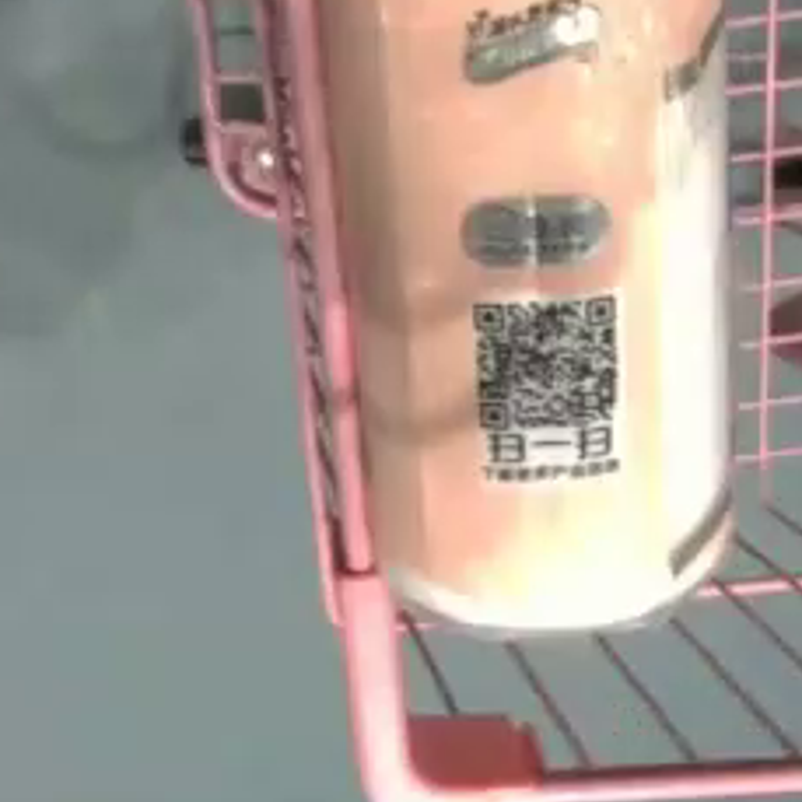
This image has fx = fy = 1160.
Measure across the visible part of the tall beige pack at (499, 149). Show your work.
Actual size ≈ 7.6 cm
Endpoints: (334, 152), (727, 145)
Size in the image = √((727 − 334)² + (152 − 145)²) = 393 px
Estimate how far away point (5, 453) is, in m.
1.012
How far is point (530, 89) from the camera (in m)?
0.211
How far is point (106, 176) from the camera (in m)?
0.932
